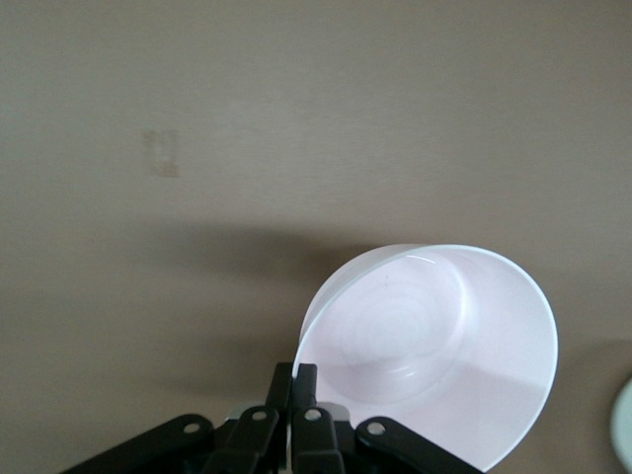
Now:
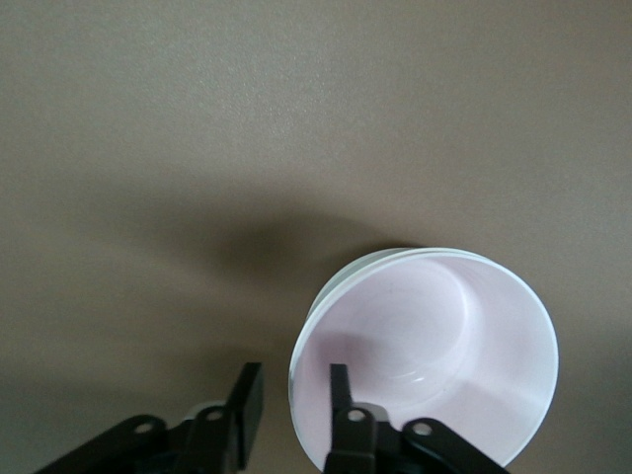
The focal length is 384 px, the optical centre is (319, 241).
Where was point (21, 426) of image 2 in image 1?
out of view
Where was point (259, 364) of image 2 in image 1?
on the gripper
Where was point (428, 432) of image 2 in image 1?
on the gripper
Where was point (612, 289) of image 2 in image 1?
out of view
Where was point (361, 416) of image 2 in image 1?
on the gripper
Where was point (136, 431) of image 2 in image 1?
on the gripper
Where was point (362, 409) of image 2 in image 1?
on the gripper
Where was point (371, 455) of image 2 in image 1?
on the gripper
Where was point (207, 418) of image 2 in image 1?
on the gripper
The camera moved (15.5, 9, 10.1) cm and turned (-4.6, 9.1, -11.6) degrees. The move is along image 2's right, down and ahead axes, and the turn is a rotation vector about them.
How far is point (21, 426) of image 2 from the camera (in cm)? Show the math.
Same point in image 1: out of view, so can't triangulate
Estimated depth ≈ 19.7 cm
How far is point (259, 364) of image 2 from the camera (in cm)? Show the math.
Same point in image 1: it moves with the camera, so can't triangulate
Estimated depth ≈ 15.8 cm
